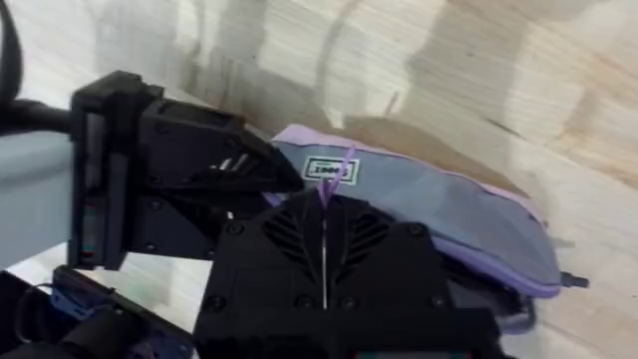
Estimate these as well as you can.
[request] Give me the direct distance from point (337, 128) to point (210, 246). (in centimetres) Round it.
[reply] About 14 centimeters
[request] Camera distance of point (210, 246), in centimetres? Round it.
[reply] About 22 centimeters
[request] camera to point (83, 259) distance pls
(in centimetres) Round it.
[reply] About 20 centimeters
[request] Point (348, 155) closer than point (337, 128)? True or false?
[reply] True
